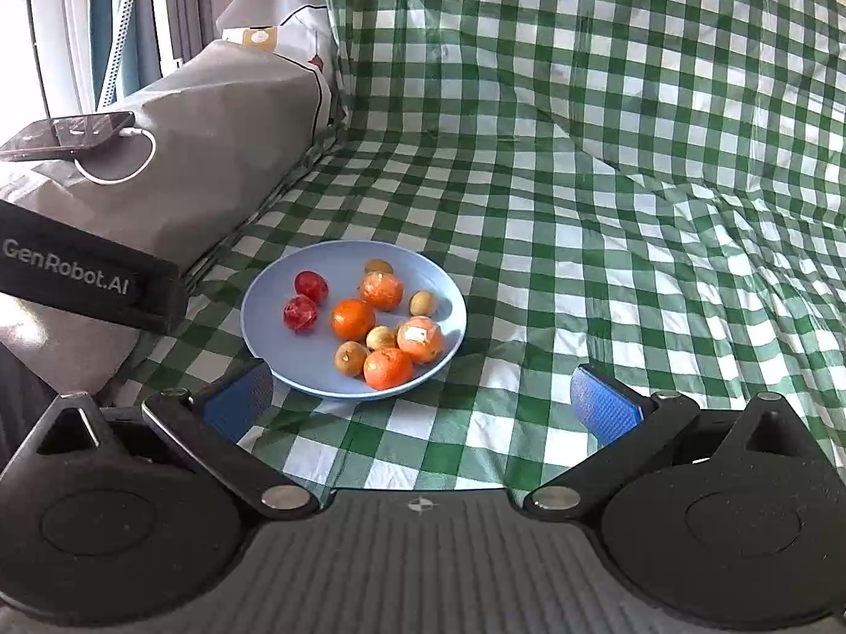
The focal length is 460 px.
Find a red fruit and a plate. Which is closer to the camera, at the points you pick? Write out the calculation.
Red fruit: at (310, 284), depth ~ 40.9 cm
Plate: at (299, 359), depth ~ 36.3 cm
Depths: 36.3 < 40.9
Answer: plate
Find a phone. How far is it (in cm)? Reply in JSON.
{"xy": [61, 138], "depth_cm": 32.4}
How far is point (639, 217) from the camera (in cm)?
58.3
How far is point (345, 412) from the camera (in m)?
0.335
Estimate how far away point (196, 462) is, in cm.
6.4
